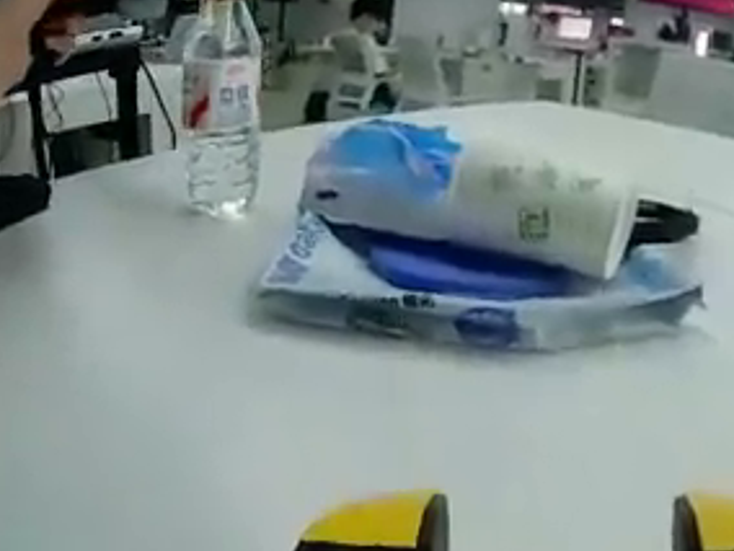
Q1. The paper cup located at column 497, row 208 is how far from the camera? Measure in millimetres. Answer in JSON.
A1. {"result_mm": 255}

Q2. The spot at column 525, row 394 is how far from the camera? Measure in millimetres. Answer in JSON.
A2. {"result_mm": 210}

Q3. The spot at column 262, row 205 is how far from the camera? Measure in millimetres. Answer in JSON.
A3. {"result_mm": 441}

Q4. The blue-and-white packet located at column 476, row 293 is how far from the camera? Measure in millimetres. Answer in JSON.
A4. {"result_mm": 252}

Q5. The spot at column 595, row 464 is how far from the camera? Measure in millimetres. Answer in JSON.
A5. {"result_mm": 169}

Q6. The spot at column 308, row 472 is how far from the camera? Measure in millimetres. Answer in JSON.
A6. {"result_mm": 178}

